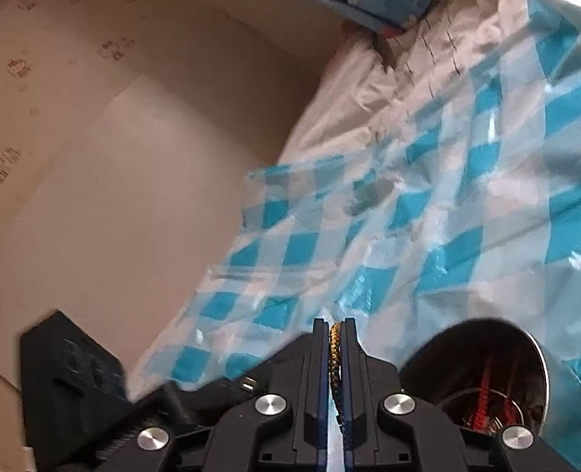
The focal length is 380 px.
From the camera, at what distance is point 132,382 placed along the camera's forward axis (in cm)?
56.8

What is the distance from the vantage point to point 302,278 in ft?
1.791

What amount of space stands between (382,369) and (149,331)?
88.2 centimetres

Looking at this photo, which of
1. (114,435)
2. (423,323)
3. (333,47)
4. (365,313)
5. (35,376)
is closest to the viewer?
(114,435)

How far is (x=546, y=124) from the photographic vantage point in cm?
23.5

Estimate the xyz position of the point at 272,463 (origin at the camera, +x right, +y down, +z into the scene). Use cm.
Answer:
(-0.5, 4.6, 6.6)

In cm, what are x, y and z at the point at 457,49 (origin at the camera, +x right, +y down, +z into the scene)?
(25.7, -30.0, 50.1)

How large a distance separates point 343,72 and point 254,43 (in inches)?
23.06

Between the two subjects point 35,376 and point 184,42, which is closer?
point 35,376

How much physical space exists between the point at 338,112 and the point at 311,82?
57.3cm

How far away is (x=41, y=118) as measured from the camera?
89.7 cm

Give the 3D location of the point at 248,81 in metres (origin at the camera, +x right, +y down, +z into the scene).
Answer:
(-0.144, -0.499, 1.147)

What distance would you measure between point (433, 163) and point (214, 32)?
1.081 m

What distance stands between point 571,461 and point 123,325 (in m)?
0.926

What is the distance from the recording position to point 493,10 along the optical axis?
0.471 metres

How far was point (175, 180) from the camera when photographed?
3.232ft

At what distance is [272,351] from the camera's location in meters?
0.475

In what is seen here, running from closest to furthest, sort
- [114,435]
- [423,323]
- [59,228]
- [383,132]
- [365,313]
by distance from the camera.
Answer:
[114,435] → [423,323] → [365,313] → [383,132] → [59,228]

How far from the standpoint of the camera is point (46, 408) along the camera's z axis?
0.121m

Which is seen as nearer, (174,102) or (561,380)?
(561,380)

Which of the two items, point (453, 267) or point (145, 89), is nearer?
point (453, 267)

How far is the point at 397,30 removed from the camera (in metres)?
0.754

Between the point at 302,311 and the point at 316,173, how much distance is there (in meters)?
0.272
